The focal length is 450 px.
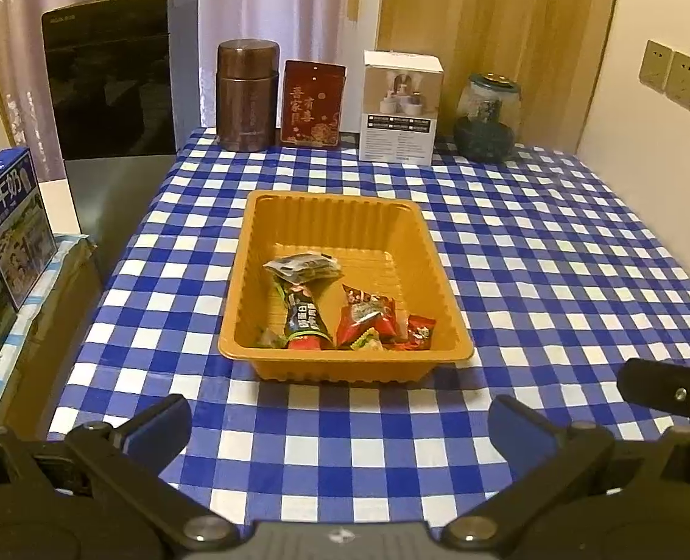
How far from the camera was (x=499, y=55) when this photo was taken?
81.1 centimetres

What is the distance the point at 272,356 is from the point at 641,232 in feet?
2.337

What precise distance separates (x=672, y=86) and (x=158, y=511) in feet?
3.016

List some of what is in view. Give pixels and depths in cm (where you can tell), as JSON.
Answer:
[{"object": "silvery packet", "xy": [301, 266], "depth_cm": 47.4}, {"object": "orange plastic tray", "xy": [335, 207], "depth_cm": 56.3}, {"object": "blue-and-white checked tablecloth", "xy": [536, 280], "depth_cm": 56.7}, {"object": "white product box", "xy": [400, 107], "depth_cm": 73.8}, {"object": "glass jar", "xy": [487, 116]}, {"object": "brown metal canister", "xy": [246, 95], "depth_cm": 73.1}]

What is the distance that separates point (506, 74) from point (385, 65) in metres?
0.316

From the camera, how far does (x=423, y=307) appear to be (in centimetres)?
47.0

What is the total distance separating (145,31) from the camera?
0.781m

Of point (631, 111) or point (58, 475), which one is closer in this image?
point (58, 475)

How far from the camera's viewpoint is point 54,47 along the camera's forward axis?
0.758m

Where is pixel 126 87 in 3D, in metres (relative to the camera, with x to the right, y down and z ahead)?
(-0.480, -0.428, 0.853)

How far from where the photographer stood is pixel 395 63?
2.318 feet

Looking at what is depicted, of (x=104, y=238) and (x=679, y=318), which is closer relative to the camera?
(x=679, y=318)

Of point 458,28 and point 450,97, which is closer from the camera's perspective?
point 458,28

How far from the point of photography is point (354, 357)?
1.204ft

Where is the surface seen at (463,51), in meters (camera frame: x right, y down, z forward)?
(0.238, -0.458, 0.805)

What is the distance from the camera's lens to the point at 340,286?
0.527 metres

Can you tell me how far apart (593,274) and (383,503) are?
18.24 inches

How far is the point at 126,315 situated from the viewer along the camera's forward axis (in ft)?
1.478
